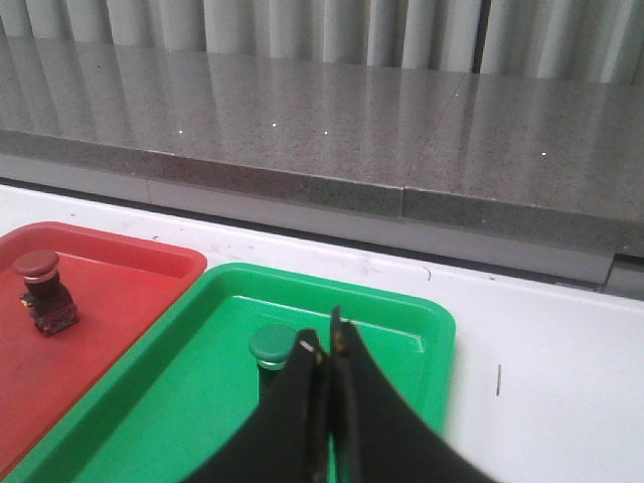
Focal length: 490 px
> Which is nearer to the camera, would you say: the point at (32, 375) or the point at (47, 427)? Reply in plain English.
The point at (47, 427) is nearer the lens.
> Range to the green tray at (152, 413)? No need to be exact. Reply in plain English.
Looks like 16 inches.
> between the point at (306, 178) and the point at (205, 359) which is further from camera
Reply in plain English.
My answer is the point at (306, 178).
> What's the distance from my viewpoint to the point at (331, 48)? No need to be exact. Reply in plain English.
Looks like 44 inches.
> farther from camera: the point at (23, 300) or the point at (386, 269)? Reply in plain English.
Farther: the point at (386, 269)
> How far would I have to move to get from the point at (47, 427) to the green tray at (152, 413) in a straight line? No need to be exact. Reply in plain English.
roughly 3 inches
